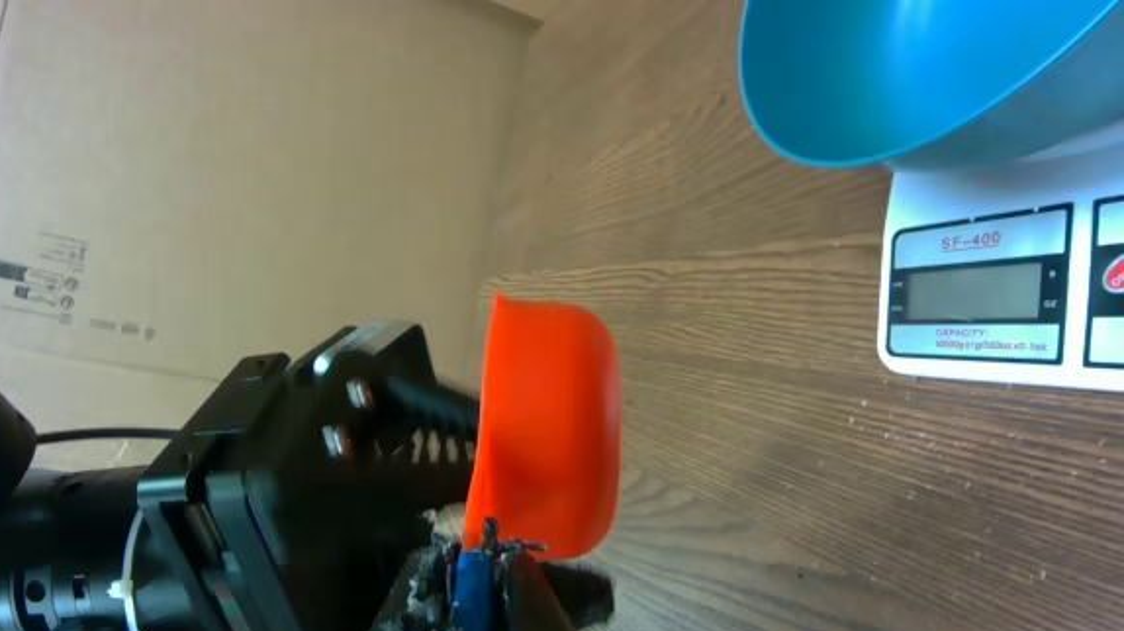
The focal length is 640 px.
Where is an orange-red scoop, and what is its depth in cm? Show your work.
Pixel: (547, 453)
Edge pixels: (537, 539), (565, 305)
Size in pixels = √((565 - 537)² + (539 - 305)²) = 236 px
Physical size ≈ 5.0 cm
Depth = focal length × physical size / size in pixels = 640 × 5.0 / 236 = 13.6 cm
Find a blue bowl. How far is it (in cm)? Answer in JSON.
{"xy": [903, 85], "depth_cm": 26.5}
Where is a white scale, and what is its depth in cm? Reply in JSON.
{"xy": [1003, 234], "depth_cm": 23.7}
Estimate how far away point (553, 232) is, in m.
0.72
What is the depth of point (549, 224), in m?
0.74
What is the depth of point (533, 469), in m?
0.13
